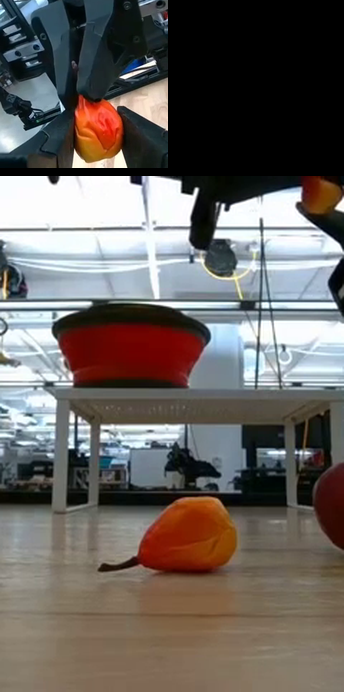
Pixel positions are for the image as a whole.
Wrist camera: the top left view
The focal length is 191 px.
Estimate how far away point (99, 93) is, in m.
0.094
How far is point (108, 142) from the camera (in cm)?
8.5
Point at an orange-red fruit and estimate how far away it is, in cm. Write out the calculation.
Position in the image: (99, 129)
Endpoints: (98, 101), (98, 160)
Size in pixels = 160 - 101 = 59 px
Real size ≈ 2.7 cm
Depth = focal length · real size / size in pixels = 191 · 2.7 / 59 = 8.7 cm
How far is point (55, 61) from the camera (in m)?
0.109
